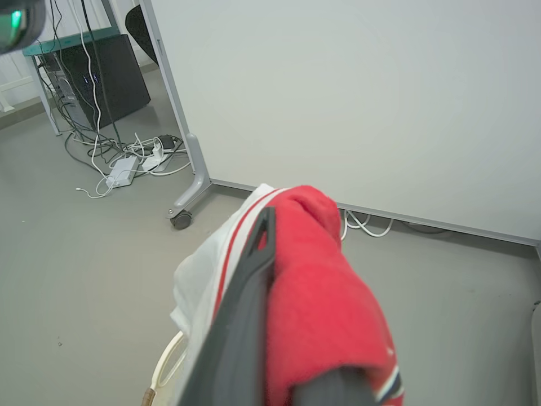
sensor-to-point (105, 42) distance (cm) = 150
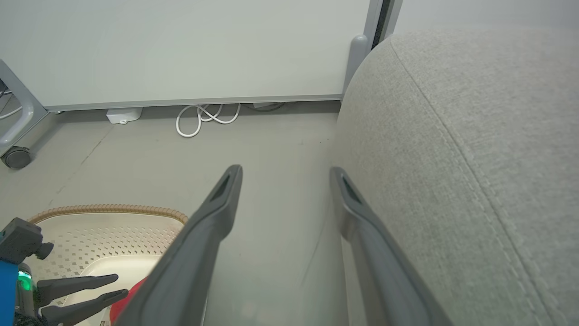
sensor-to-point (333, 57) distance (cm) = 57
